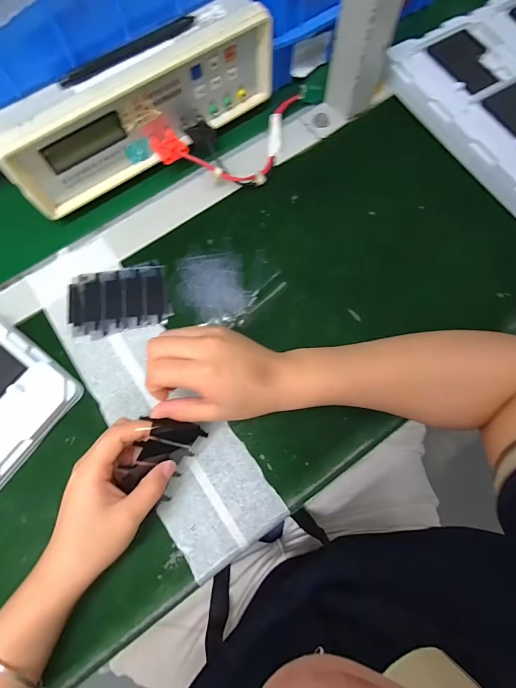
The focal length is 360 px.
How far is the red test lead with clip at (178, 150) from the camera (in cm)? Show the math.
Edges: (147, 125), (300, 100)
Physical size ≈ 17.0 cm
Size in the image = √((300 - 147)² + (125 - 100)²) = 155 px
Depth = focal length × physical size / size in the image = 360 × 17.0 / 155 = 39.5 cm
